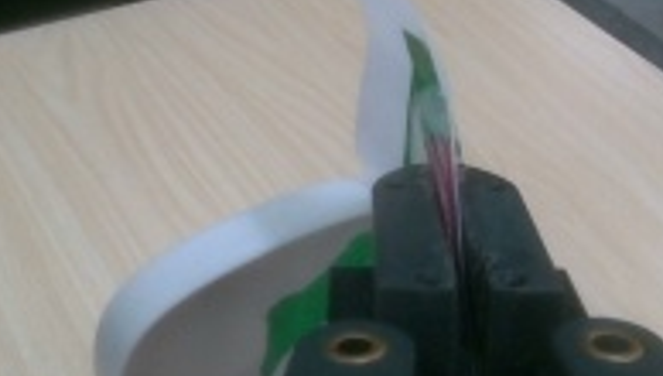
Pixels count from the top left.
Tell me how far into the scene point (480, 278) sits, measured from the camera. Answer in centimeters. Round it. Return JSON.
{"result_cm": 8}

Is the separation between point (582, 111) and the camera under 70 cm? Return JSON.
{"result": true}

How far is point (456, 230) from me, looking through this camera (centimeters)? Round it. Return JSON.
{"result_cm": 9}

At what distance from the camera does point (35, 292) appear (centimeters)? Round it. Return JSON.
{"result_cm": 34}

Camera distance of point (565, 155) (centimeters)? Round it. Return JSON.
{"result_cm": 44}

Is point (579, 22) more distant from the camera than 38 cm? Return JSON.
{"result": true}

